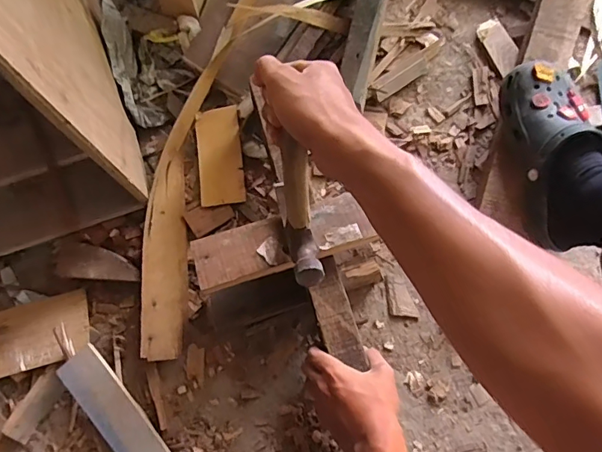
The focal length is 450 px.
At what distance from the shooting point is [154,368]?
0.623 m

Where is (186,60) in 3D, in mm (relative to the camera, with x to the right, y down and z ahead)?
(-186, -268, 729)

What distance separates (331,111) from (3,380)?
24.30 inches

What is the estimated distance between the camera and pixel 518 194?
620mm

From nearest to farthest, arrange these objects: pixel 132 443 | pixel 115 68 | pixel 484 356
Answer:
pixel 484 356
pixel 132 443
pixel 115 68

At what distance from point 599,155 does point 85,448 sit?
75.9 cm

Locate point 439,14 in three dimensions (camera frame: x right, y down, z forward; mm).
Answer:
(230, -352, 778)

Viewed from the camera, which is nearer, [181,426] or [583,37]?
[181,426]

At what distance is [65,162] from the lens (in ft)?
2.160

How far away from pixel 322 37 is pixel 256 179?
0.822ft

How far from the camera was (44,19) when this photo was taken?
0.468m

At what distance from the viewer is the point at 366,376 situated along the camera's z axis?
0.510 meters

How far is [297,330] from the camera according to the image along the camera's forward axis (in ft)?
2.117

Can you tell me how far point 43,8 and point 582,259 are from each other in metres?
0.755

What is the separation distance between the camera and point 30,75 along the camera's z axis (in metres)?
0.389

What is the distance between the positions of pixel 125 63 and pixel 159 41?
0.064 metres

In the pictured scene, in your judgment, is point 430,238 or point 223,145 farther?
point 223,145

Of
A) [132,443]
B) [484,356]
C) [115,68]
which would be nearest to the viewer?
[484,356]

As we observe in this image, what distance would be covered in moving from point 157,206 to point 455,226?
0.499 m

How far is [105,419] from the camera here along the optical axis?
586 millimetres

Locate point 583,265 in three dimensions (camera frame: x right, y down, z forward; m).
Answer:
(0.397, 0.056, 0.669)

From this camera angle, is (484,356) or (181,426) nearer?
(484,356)

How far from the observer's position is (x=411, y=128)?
28.62 inches
